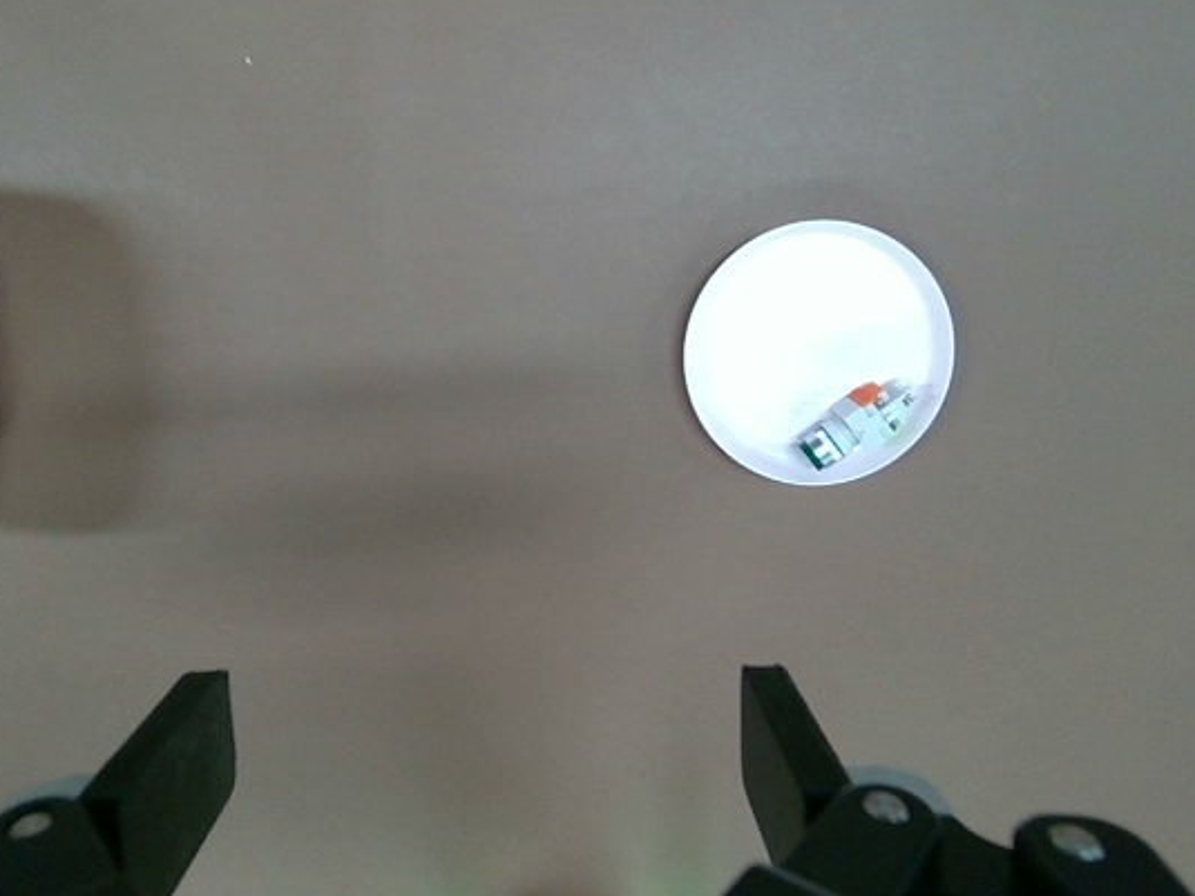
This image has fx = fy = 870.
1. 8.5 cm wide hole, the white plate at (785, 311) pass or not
No.
